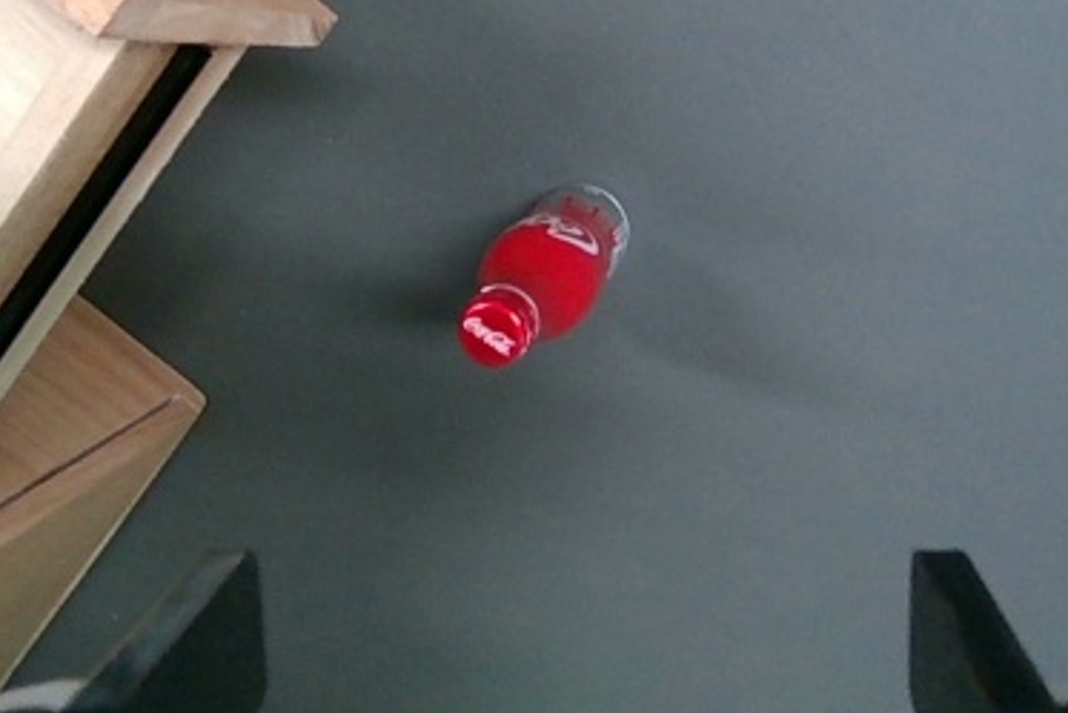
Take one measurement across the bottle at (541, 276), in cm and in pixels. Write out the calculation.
Actual span ≈ 5.2 cm
Edge pixels: (500, 235), (583, 318)
Apparent span = √((583 - 500)² + (318 - 235)²) = 117 px
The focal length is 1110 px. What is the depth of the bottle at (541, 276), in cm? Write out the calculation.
Distance from the camera = focal length · actual span / apparent span = 1110 · 5.2 / 117 = 49.3 cm
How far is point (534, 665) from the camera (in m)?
0.658
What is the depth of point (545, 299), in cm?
45.9
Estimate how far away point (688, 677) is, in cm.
65.0
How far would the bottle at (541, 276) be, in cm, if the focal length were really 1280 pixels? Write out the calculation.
Distance from the camera = focal length · actual span / apparent span = 1280 · 5.2 / 117 = 56.9 cm
